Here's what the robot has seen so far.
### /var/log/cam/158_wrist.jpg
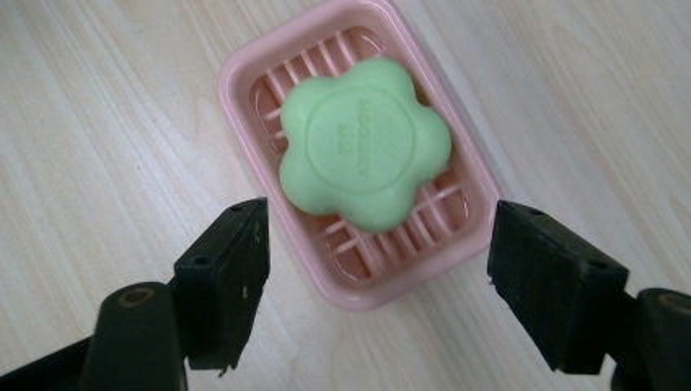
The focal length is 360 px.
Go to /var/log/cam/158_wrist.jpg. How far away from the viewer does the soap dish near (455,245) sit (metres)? Approximately 0.142m
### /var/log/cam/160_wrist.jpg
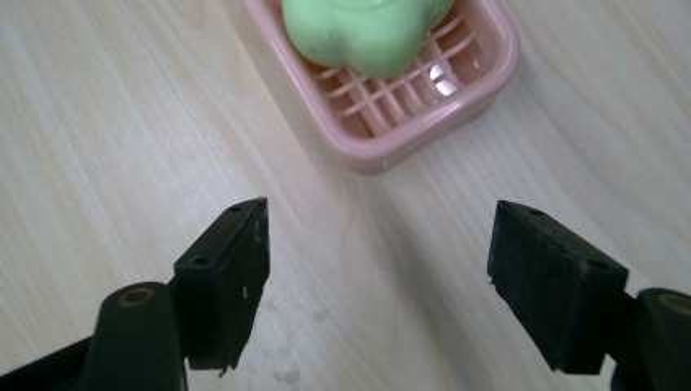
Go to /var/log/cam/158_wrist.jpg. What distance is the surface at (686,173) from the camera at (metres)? Approximately 0.166m
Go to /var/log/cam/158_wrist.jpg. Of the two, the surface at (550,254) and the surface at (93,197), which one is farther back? The surface at (93,197)
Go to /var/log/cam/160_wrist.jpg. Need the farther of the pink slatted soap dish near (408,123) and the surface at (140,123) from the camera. The surface at (140,123)
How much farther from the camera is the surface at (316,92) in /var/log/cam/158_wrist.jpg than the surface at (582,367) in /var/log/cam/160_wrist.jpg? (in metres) 0.058m
